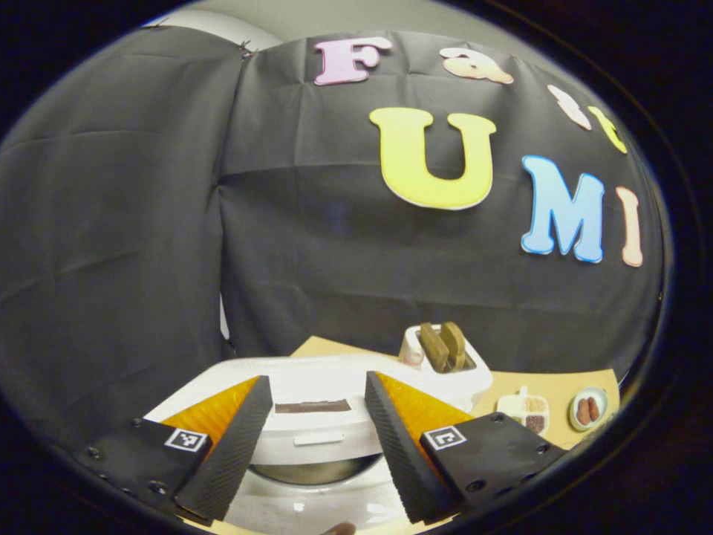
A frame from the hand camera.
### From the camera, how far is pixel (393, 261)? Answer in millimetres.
roughly 648 mm

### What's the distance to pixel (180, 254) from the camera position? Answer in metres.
roughly 0.585 m

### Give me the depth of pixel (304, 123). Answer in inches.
roughly 23.8 in

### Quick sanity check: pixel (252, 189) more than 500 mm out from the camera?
yes

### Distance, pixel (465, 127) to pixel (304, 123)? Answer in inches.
roughly 19.0 in

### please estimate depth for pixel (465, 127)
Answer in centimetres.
roughly 49.3 cm

